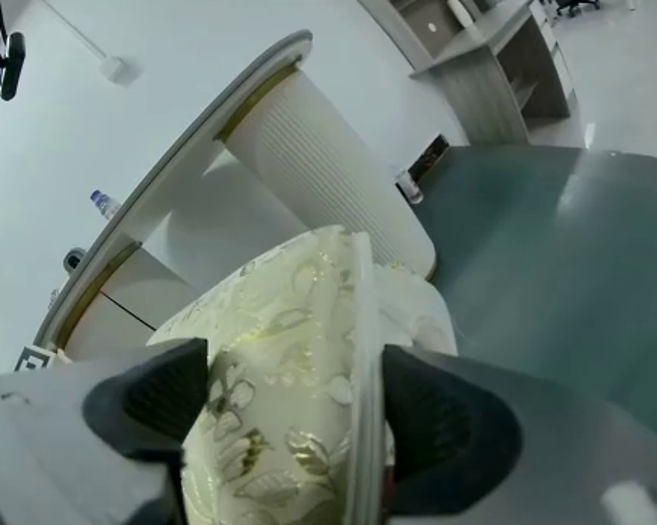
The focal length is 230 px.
Operator: I want the depth gap: how far behind point [121, 177] is point [404, 97] (millimetres)? Just the number.
Robot: 142
Operator: Compare the depth of point [491, 245] and point [379, 109]. Which is farther?
Robot: point [379, 109]
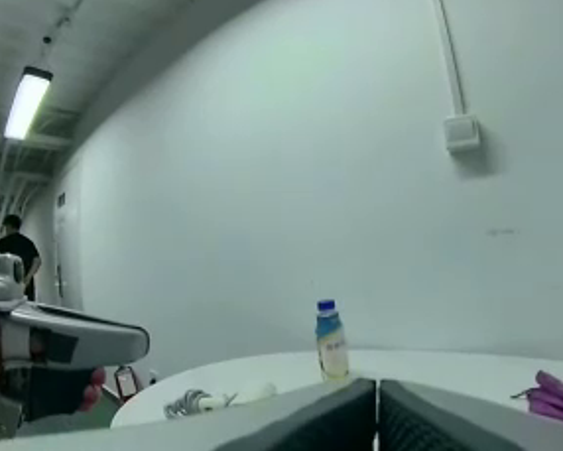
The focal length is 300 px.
Operator: I want the depth gap: how far behind point [506, 251] is point [359, 117] (millimetres)? Just the number.
Robot: 278
Operator: Compare the depth of point [150, 18] and point [483, 71]. Which is farther?
Robot: point [150, 18]
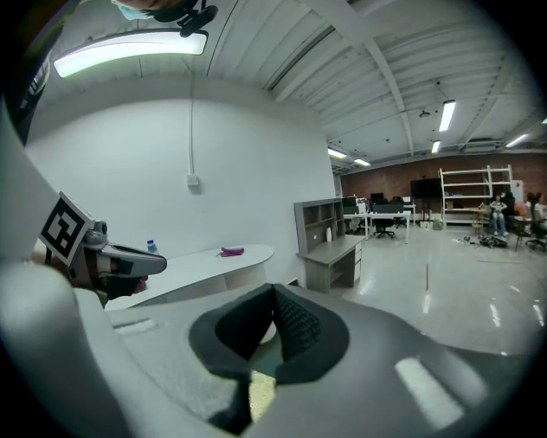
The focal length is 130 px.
Operator: I want the depth gap: how far behind point [191, 183] is point [372, 214] (millimetres)? Just the number.
Robot: 2180
Operator: Compare the depth of point [297, 208] and point [391, 209]. Which is farther?
Robot: point [391, 209]
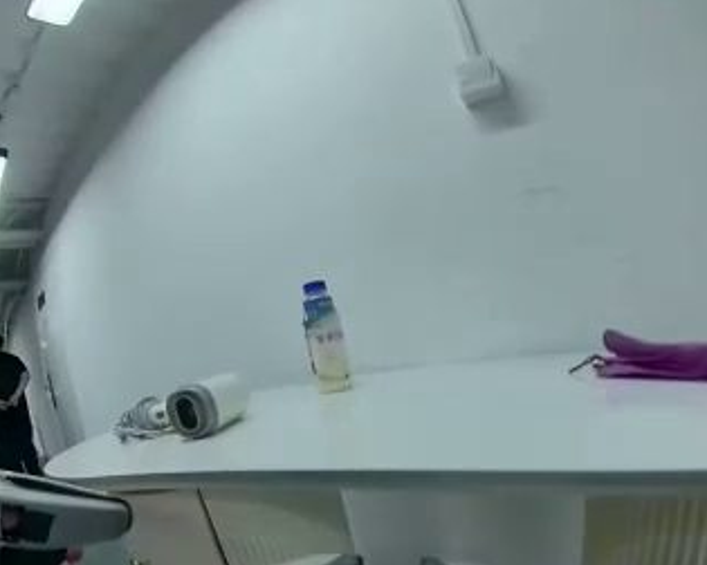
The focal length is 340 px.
Operator: I want the depth gap: how far behind point [322, 285] is point [196, 357] (millimetres)? Just the number.
Robot: 587
Operator: Compare the depth of point [120, 480] and point [667, 420]. Which is farther?
Robot: point [120, 480]
